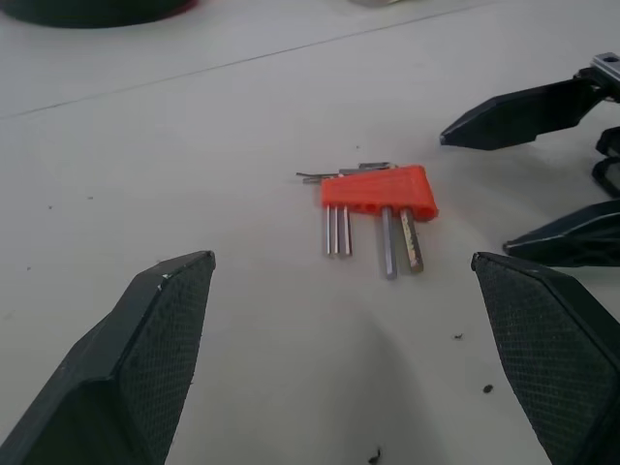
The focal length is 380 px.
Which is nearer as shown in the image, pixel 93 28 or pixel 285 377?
pixel 285 377

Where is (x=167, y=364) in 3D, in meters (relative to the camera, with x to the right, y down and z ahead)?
(-0.026, 0.024, 0.071)

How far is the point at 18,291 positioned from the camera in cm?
13.0

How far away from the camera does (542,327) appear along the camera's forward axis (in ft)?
0.235

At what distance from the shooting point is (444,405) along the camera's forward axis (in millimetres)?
111

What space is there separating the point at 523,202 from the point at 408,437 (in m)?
0.124

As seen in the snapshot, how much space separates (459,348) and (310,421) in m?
0.054

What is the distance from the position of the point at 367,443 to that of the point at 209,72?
0.817 feet

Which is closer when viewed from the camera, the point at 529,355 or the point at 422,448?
the point at 529,355

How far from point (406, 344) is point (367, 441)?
0.033m

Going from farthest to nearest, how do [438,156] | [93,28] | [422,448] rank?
[93,28]
[438,156]
[422,448]

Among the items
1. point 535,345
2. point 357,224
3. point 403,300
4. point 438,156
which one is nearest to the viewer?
point 535,345

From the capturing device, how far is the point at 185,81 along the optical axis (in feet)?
0.827

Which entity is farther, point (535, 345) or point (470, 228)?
point (470, 228)

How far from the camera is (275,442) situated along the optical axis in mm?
99

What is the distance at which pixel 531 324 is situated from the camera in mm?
76

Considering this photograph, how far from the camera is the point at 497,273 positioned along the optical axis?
9.0cm

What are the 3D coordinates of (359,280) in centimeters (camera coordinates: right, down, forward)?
(1.9, 1.7, 14.3)

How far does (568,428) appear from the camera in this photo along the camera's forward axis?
64mm

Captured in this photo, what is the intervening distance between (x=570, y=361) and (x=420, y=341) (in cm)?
6.3

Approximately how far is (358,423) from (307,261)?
6.2cm

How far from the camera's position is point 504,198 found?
17.9 cm

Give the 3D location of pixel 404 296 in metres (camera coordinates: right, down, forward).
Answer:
(0.034, 0.023, 0.138)
